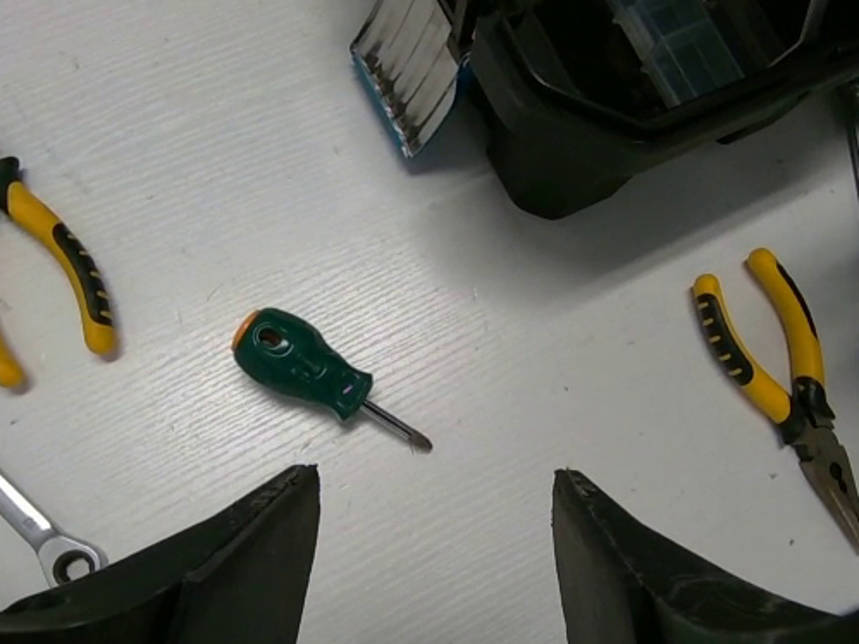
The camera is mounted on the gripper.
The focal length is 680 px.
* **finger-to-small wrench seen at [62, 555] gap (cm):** 21
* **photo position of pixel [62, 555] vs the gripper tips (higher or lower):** lower
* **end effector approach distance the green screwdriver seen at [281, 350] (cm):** 12
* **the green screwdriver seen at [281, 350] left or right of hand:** left
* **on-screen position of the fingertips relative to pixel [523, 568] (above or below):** above
